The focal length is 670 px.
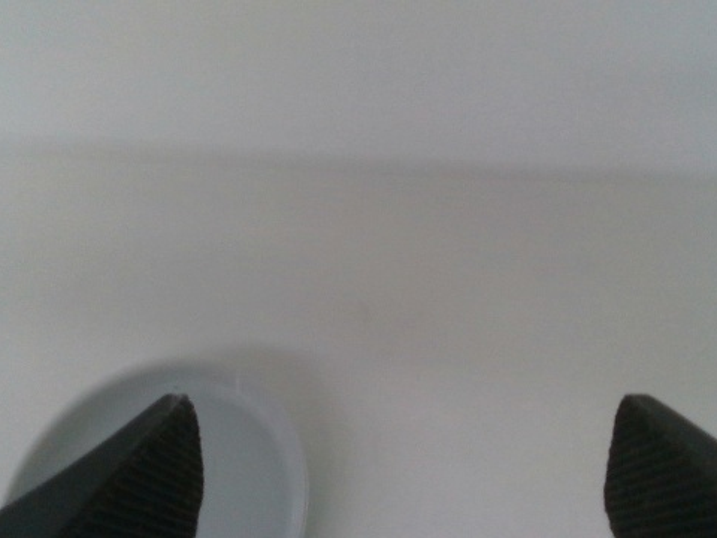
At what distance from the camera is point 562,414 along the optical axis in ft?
1.44

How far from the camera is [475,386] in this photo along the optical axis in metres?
0.46

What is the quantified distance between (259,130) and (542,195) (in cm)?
24.2

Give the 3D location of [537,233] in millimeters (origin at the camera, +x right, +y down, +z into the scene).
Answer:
(141, -28, 532)

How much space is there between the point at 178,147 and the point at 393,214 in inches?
8.05

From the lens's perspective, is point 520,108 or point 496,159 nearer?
point 520,108

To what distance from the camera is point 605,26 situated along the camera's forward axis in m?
0.44

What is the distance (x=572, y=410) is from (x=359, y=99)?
0.28m

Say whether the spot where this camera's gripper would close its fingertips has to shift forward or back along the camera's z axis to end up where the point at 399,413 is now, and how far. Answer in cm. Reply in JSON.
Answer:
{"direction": "forward", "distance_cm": 33.5}

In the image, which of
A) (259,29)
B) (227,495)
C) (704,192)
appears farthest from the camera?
(704,192)

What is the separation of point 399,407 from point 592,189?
24.5 cm

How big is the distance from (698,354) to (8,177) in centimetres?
60.0

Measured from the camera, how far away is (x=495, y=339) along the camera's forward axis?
480mm

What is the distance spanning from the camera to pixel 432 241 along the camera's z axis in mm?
542

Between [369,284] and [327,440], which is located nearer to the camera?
[327,440]

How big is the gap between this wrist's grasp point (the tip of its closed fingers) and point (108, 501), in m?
0.05

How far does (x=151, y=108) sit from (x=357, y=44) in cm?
19.6

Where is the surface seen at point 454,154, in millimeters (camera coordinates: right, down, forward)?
(79, -93, 549)

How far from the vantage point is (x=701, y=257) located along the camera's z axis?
49.8 cm

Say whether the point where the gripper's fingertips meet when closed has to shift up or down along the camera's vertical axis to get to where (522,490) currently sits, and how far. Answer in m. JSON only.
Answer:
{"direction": "down", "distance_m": 0.104}

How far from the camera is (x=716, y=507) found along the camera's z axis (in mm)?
85

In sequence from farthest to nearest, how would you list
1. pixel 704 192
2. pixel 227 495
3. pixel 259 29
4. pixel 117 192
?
pixel 117 192 → pixel 704 192 → pixel 259 29 → pixel 227 495

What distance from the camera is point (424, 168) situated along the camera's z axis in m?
0.57

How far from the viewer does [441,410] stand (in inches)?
17.78

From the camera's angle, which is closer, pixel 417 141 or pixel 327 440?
pixel 327 440

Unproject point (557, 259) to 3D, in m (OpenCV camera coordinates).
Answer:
(0.152, -0.007, 0.515)

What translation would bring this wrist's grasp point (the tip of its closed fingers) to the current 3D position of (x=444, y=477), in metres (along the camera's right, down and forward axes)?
(0.046, 0.099, 0.305)
